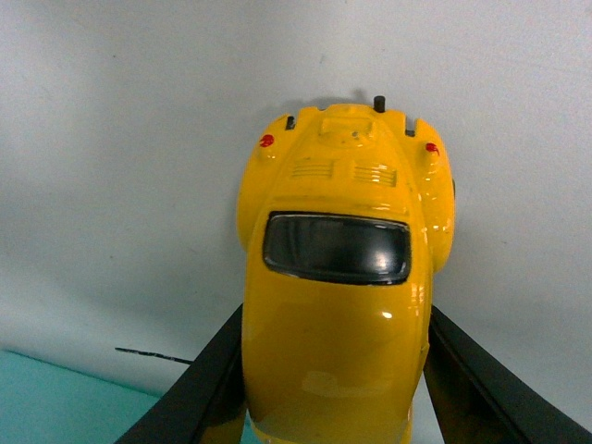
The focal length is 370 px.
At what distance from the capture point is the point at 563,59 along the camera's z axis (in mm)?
71

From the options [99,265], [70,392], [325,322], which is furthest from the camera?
[70,392]

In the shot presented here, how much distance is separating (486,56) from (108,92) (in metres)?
0.09

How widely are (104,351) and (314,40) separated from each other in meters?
0.13

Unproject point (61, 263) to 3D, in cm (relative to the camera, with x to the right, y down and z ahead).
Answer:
(-8.1, 1.2, 12.6)

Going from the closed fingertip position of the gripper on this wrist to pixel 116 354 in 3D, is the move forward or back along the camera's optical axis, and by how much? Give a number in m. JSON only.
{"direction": "forward", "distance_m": 0.040}

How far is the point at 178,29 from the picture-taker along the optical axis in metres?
0.08

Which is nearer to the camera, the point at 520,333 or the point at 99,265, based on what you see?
the point at 520,333

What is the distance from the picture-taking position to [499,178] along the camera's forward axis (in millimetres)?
83

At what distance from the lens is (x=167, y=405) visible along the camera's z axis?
0.207 ft

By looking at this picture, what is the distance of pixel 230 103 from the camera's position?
89mm

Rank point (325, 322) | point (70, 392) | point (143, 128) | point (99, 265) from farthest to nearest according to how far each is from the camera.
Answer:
1. point (70, 392)
2. point (99, 265)
3. point (143, 128)
4. point (325, 322)

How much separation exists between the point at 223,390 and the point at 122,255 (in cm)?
6.9

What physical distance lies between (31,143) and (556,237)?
0.14 metres

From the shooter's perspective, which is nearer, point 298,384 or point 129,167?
point 298,384

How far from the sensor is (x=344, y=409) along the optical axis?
0.07m

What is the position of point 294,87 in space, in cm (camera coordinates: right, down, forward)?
(0.0, -3.2, 8.4)

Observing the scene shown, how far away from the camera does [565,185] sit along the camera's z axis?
0.264ft

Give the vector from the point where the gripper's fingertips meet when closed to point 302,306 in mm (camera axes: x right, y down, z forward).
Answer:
(-8, -7, -37)

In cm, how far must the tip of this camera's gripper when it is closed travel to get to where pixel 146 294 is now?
6.3

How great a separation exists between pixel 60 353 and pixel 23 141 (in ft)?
0.29

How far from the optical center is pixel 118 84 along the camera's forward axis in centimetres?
9.3

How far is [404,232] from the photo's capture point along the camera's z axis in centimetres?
6.5

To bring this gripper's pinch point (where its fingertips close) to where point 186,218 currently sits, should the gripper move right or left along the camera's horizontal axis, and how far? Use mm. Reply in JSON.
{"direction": "left", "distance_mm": 40}

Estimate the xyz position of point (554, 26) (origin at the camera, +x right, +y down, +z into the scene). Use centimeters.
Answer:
(4.9, -3.8, 6.9)

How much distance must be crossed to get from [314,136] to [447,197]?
0.03 meters

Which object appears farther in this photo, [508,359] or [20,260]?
[20,260]
